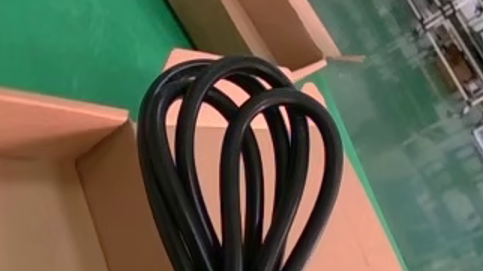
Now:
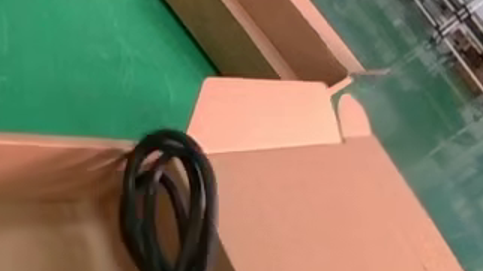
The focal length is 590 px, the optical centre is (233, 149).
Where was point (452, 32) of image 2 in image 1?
[435, 26]
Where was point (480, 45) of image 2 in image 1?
[461, 43]
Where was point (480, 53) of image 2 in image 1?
[461, 50]
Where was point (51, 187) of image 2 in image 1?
[2, 141]
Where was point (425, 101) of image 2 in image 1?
[401, 92]
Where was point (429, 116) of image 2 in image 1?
[404, 107]
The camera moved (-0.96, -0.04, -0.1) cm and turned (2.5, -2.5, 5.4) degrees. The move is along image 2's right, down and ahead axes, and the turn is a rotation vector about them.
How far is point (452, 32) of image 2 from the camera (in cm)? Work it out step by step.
In image 1: (435, 26)
Lens distortion: small
With the camera's turn undone = (435, 26) rotated by (-2.5, 2.5, -5.4) degrees = (451, 31)
Shift in x = 451 - 452 = -1 px, too small to triangulate
Estimated depth ~ 553.7 cm
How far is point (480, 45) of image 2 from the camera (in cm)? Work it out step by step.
In image 1: (461, 43)
Lens distortion: small
With the camera's turn undone = (461, 43) rotated by (-2.5, 2.5, -5.4) degrees = (479, 45)
Shift in x = 479 - 480 = -1 px, too small to triangulate
Estimated depth ~ 530.0 cm
